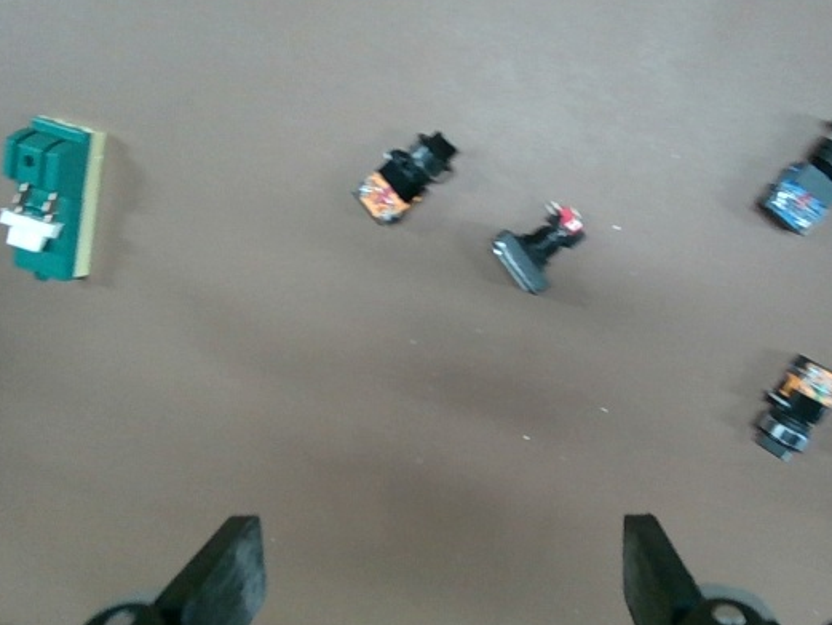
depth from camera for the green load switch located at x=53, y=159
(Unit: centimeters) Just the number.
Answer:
44.7
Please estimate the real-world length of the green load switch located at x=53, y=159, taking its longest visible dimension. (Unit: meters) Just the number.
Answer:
0.125
